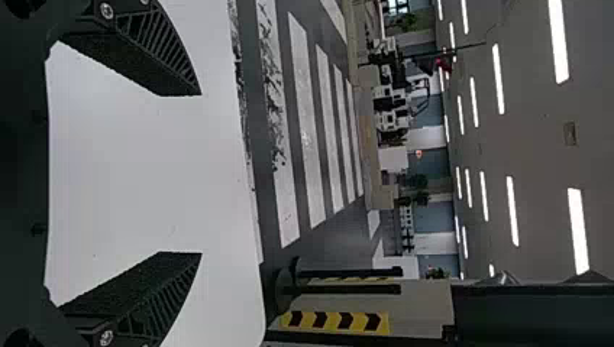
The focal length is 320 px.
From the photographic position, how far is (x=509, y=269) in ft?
20.770

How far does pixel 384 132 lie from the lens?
979.4 centimetres

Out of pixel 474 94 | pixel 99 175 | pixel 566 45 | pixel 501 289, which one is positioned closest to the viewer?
pixel 99 175

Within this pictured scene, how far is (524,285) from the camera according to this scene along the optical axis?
1.333m

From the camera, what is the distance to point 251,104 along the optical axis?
2264 millimetres

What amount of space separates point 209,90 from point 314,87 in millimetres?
3440

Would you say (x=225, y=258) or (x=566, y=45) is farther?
(x=566, y=45)

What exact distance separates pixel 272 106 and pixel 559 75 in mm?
3174

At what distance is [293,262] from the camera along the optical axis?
270.2cm

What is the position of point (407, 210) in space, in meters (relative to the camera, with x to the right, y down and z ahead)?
(4.186, 1.677, 13.758)

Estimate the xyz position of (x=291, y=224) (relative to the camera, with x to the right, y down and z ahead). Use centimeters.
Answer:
(-17.6, 46.2, 275.9)

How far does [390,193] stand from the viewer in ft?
22.349

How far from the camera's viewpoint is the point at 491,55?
6027 millimetres

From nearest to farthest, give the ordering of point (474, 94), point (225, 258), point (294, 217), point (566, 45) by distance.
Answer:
point (225, 258) → point (294, 217) → point (566, 45) → point (474, 94)

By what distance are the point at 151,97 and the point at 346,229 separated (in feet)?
14.693

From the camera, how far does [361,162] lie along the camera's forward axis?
6.631 metres

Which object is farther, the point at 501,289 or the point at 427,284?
the point at 427,284

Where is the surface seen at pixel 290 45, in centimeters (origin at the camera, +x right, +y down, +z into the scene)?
(-21.8, -128.0, 316.5)

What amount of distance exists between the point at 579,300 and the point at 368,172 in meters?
5.669

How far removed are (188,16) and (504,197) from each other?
6.955m

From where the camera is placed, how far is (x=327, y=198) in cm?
390.6

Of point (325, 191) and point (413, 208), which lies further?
point (413, 208)

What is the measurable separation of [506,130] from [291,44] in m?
4.481
